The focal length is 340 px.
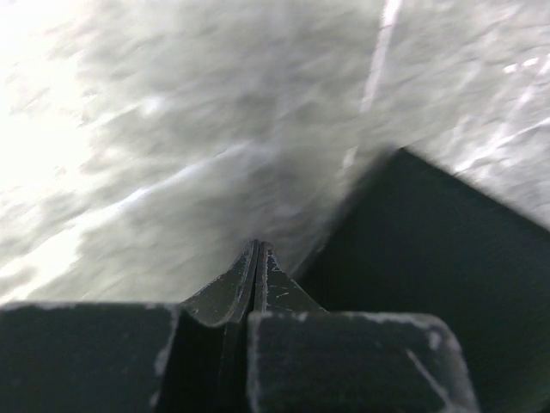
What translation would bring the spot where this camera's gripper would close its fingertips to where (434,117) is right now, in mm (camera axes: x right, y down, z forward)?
(78, -59, 1)

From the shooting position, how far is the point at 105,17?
10.0 cm

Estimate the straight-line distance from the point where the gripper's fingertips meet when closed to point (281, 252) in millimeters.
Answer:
13

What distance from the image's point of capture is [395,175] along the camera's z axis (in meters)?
0.147

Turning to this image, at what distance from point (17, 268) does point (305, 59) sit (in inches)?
5.22

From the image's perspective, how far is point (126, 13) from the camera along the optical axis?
0.101 m

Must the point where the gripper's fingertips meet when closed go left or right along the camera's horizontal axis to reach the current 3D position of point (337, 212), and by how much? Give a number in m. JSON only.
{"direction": "right", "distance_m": 0.036}

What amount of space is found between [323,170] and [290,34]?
0.055m

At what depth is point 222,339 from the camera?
47 millimetres

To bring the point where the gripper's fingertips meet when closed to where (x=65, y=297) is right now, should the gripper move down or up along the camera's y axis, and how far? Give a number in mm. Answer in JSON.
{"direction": "down", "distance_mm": 19}

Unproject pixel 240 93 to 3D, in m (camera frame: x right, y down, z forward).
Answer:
(-0.012, -0.041, 0.121)

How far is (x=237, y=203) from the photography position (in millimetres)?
140

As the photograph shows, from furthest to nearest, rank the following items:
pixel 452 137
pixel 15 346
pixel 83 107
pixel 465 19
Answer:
pixel 452 137
pixel 465 19
pixel 83 107
pixel 15 346

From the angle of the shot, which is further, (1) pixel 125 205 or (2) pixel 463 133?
(2) pixel 463 133

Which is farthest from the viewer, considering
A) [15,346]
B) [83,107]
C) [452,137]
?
[452,137]

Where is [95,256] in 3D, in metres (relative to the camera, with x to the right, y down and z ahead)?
(-0.071, 0.019, 0.132)

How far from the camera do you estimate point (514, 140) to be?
0.562 ft

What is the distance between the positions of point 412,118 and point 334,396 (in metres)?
0.142

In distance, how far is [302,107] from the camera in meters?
0.130

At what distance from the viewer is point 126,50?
105 mm

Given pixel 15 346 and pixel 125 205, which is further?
pixel 125 205

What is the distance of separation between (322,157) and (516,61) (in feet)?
0.325

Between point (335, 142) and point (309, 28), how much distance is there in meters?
0.044

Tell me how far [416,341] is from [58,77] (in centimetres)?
12.0

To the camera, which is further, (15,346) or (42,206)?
(42,206)

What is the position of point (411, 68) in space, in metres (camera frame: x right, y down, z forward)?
(0.056, -0.057, 0.136)

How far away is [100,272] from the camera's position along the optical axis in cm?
13.6
